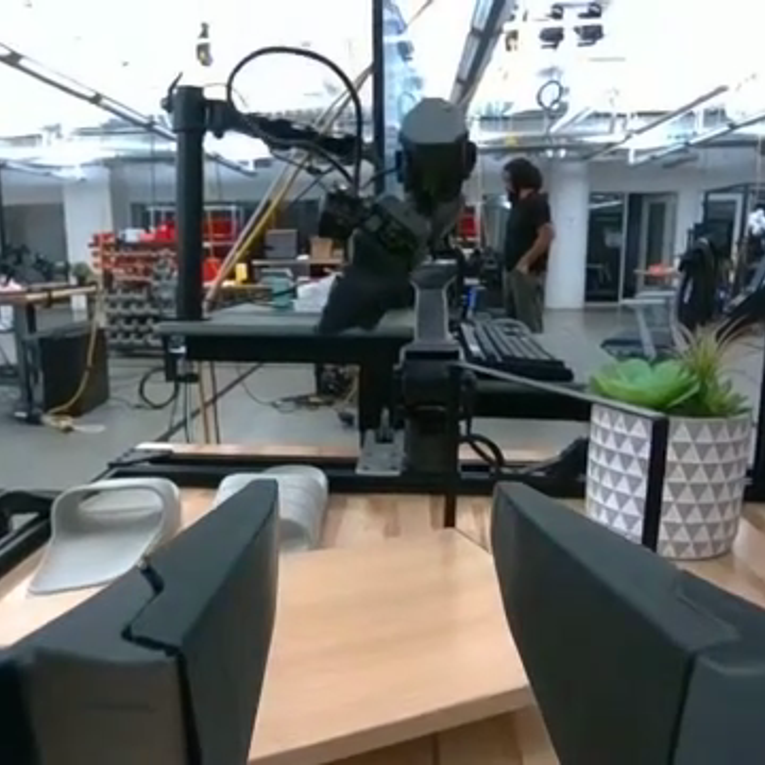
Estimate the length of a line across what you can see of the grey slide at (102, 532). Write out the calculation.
True span: about 10.9 cm
Edge pixels: (50, 542), (180, 519)
Span in the image = sqrt((180 - 50)^2 + (542 - 519)^2) = 132 px
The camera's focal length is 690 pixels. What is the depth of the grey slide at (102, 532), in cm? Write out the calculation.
Depth = focal length * true span / span in the image = 690 * 10.9 / 132 = 57.0 cm
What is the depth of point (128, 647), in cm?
5.8
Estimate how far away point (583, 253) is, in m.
4.001
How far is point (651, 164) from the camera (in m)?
3.939
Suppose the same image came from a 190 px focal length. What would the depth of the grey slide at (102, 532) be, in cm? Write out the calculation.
Depth = focal length * true span / span in the image = 190 * 10.9 / 132 = 15.7 cm
